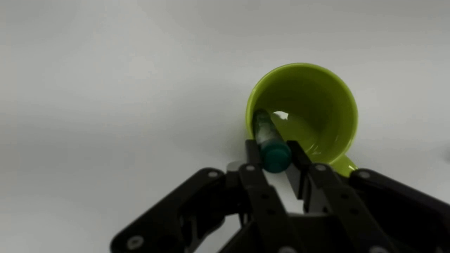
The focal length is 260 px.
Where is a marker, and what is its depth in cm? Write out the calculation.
Position in the image: (268, 137)
Edges: (257, 144), (281, 138)
Span in the image = √((281 − 257)² + (144 − 138)²) = 25 px
Physical span ≈ 1.5 cm
Depth = focal length × physical span / span in the image = 260 × 1.5 / 25 = 15.6 cm
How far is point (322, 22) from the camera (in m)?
0.297
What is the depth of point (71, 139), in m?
0.309
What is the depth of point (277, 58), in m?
0.298
